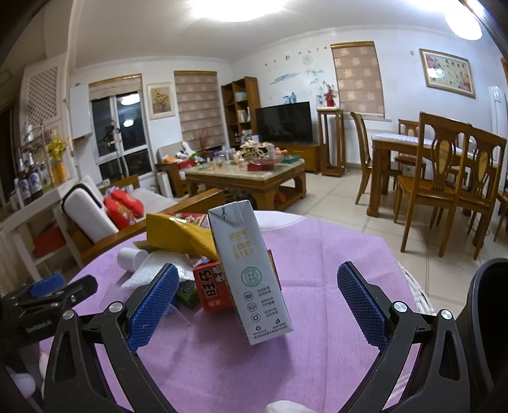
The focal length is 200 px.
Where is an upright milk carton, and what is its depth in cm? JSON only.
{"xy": [251, 273], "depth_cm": 14.3}
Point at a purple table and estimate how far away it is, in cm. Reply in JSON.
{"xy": [333, 254], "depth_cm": 25.4}
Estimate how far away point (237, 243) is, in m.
0.15
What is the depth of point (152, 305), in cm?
7.5
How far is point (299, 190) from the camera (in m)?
2.28
